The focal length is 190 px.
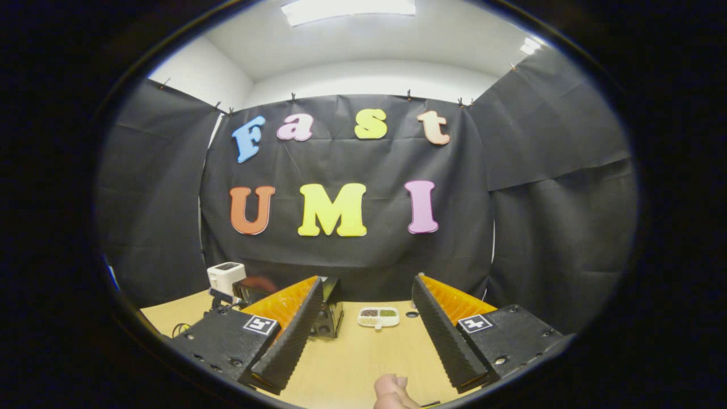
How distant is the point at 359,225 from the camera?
0.91 meters

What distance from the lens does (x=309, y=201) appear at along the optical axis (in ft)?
3.01

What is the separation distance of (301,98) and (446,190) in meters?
1.17

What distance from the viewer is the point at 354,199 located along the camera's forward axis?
0.93 metres

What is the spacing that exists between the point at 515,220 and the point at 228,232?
153.0 centimetres

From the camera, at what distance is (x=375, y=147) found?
96.6 centimetres

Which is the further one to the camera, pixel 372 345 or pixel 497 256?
pixel 497 256

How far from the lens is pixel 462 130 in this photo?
951 millimetres

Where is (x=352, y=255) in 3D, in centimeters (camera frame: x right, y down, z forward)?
(-5.8, 26.5, 88.1)

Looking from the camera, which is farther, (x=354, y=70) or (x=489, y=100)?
(x=354, y=70)

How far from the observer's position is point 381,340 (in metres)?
0.44

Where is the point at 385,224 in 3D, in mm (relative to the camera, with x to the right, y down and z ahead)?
(107, 92, 905)

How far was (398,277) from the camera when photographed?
34.22 inches

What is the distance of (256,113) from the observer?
3.018 feet

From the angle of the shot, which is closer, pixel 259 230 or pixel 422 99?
pixel 259 230

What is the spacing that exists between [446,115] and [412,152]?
45.7 cm

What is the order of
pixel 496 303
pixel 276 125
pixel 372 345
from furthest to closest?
pixel 276 125 > pixel 496 303 > pixel 372 345

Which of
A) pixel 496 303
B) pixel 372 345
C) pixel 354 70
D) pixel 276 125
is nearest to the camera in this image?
pixel 372 345

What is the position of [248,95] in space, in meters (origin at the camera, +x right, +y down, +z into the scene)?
(-1.031, -1.142, 1.050)

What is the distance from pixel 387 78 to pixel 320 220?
1.42 meters

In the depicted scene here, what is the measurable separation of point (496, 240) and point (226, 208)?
5.081 ft

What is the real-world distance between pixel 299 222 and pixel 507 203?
1.10 meters

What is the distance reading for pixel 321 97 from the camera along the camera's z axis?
3.330 ft
